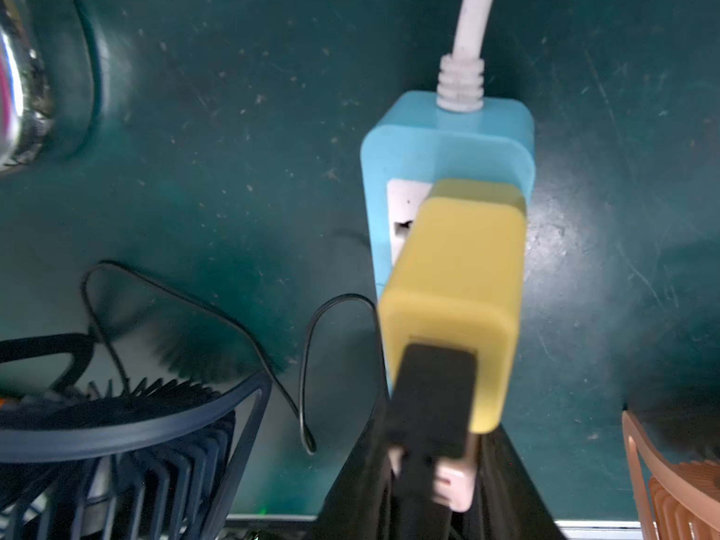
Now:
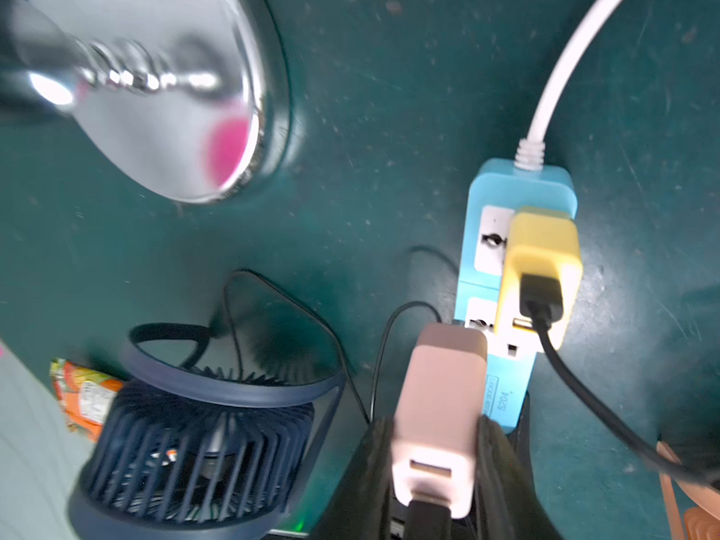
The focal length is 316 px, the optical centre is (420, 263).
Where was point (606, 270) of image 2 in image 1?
[567, 232]
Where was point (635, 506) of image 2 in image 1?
[597, 467]
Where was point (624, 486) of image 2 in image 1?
[586, 452]
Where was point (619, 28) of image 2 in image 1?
out of view
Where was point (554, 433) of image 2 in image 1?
[513, 411]
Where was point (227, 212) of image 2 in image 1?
[50, 186]
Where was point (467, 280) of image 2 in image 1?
[383, 264]
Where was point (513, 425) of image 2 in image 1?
hidden
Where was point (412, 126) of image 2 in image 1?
[278, 35]
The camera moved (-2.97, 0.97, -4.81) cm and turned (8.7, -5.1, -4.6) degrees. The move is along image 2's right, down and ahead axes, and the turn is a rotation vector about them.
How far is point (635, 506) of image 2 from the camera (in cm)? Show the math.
In image 1: (597, 467)
Lens distortion: small, but non-square pixels can throw off triangulation
Depth by eye: about 25.0 cm
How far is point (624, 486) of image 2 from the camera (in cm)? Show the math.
In image 1: (586, 452)
Lens distortion: small, but non-square pixels can throw off triangulation
Depth by eye: about 24.5 cm
